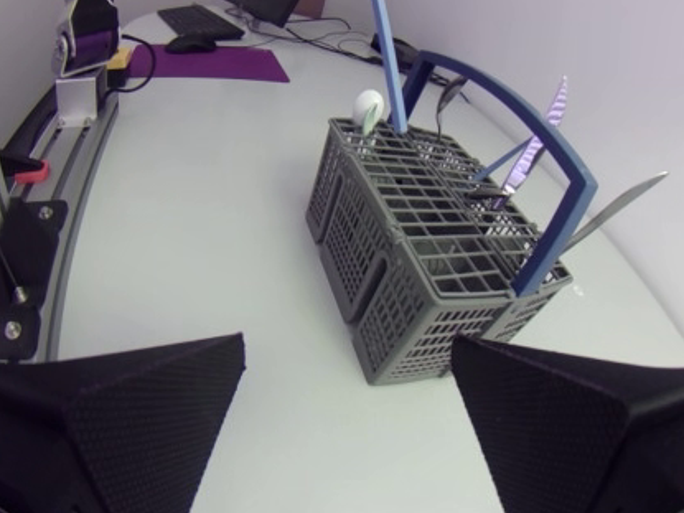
The direct distance between the basket @ [434, 235] and the point at [348, 475] works out to 181mm.
The camera sees the basket @ [434, 235] at a depth of 257mm.
Ranking the point at [520, 14] and the point at [638, 221] by depth, the farther comes out as the point at [520, 14].
